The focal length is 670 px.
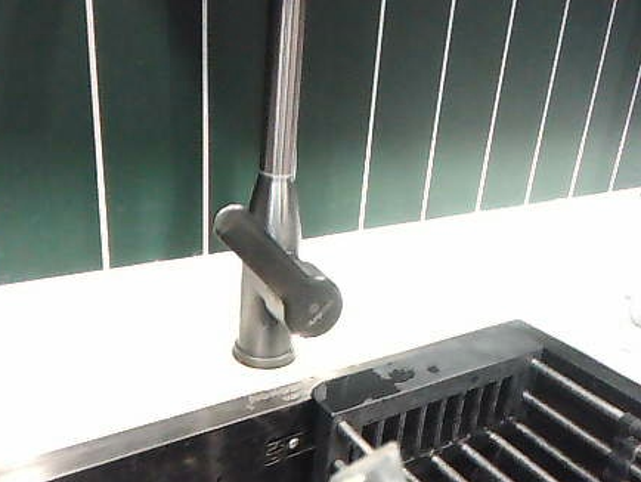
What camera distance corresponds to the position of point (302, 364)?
49.8cm

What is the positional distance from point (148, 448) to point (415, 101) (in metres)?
0.376

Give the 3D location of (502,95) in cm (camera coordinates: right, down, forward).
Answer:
(18.0, -14.3, 66.6)

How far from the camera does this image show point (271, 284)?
40.3 cm

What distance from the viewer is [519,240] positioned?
2.409ft

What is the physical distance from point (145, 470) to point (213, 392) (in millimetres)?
76

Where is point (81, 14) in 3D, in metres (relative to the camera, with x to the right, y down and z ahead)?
(-0.146, -0.139, 0.431)

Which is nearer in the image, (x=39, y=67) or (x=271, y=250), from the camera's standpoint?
(x=271, y=250)

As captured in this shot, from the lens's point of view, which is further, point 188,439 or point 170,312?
point 170,312

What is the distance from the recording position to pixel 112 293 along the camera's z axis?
0.495 m

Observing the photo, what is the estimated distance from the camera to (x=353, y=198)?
60.3cm

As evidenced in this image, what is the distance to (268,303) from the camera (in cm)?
44.5

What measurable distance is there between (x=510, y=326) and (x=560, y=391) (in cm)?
7.4

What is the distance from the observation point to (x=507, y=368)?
52.3 cm

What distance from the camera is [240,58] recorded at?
19.61 inches

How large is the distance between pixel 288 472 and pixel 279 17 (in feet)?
0.978

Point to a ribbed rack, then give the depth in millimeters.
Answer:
[572, 476], 505 millimeters

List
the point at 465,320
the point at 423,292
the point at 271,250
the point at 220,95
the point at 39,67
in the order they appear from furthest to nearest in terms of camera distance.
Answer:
the point at 423,292 > the point at 465,320 > the point at 220,95 > the point at 39,67 > the point at 271,250
